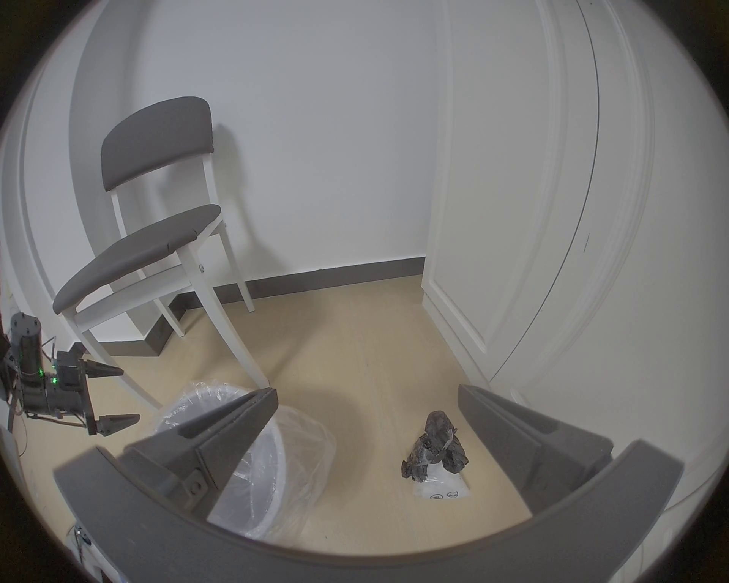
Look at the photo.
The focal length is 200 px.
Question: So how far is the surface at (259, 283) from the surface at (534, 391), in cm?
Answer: 93.3 centimetres

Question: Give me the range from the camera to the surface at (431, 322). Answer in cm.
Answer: 67.7 centimetres

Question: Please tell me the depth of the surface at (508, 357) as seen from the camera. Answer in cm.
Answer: 32.2 centimetres

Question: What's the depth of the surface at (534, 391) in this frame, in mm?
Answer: 254 millimetres

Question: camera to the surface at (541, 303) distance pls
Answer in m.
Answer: 0.242 metres

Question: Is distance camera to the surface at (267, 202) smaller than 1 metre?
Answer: yes

